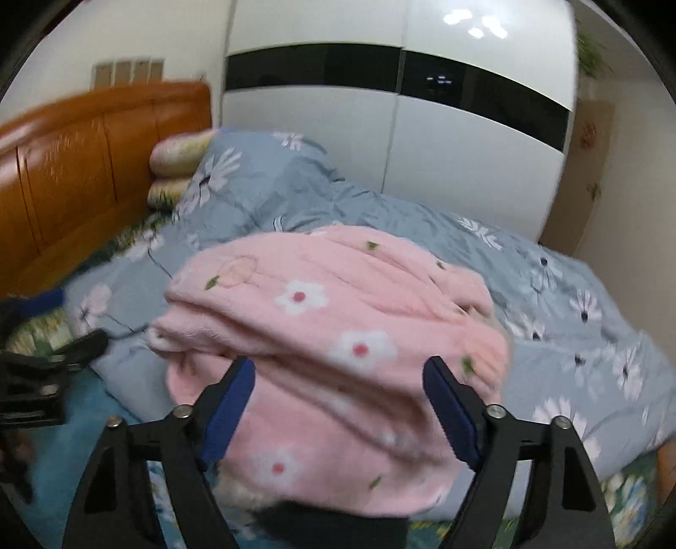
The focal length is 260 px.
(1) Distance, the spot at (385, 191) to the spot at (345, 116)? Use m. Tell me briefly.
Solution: Close to 0.470 m.
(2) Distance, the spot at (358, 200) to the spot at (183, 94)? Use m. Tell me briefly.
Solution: Close to 1.009 m.
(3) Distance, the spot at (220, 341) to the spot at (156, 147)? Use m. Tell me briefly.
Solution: Close to 1.045 m.
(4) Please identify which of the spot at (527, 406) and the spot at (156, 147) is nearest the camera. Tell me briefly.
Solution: The spot at (527, 406), it seems.
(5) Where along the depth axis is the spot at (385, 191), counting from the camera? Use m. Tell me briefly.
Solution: Somewhere near 1.328 m.
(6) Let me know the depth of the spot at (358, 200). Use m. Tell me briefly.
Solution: About 0.982 m.
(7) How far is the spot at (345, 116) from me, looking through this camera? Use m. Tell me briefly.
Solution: 1.142 m, roughly.
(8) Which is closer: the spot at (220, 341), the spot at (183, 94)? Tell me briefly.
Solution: I'd say the spot at (220, 341).
